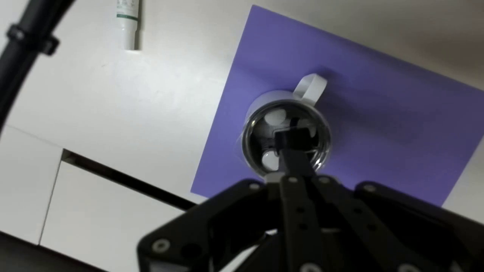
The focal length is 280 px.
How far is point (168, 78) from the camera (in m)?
0.349
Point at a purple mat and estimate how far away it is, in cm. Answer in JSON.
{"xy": [401, 113], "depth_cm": 34.4}
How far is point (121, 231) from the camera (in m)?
0.416
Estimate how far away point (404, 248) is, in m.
0.077
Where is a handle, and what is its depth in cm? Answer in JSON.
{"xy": [315, 88], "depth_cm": 26.4}
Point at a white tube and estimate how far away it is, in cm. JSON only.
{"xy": [128, 22], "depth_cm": 31.5}
